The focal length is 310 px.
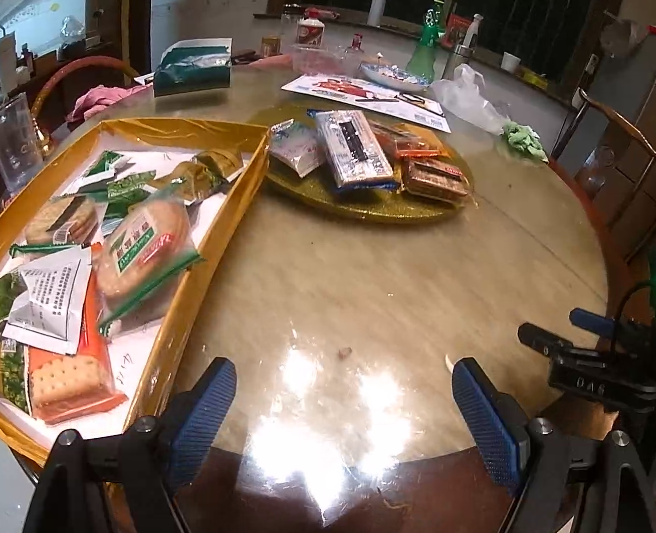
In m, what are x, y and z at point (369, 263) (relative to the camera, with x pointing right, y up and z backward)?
(0.038, 0.002, -0.278)

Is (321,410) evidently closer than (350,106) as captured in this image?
Yes

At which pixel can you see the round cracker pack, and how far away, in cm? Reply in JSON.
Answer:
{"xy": [146, 245], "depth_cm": 15.8}

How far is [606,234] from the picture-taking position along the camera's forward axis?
17.21 inches

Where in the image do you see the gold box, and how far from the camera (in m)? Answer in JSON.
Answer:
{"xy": [226, 230], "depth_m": 0.202}

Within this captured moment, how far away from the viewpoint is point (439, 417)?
19.0 cm

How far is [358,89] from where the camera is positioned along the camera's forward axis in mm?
563

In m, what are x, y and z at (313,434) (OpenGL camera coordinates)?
(-0.010, -0.105, -0.173)

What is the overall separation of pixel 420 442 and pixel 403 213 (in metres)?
0.214

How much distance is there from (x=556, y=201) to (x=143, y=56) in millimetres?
1987

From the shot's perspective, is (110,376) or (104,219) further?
(104,219)

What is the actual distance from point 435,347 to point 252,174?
205 millimetres

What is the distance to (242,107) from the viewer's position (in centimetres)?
47.9

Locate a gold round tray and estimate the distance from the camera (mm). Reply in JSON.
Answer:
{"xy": [296, 190], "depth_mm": 301}

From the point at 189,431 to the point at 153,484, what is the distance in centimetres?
2.6

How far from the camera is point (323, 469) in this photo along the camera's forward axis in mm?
159

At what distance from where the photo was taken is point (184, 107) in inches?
18.41

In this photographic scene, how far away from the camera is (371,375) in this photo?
8.13 inches

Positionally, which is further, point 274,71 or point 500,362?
point 274,71

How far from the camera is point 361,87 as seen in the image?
578mm

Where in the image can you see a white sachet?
[48, 303]
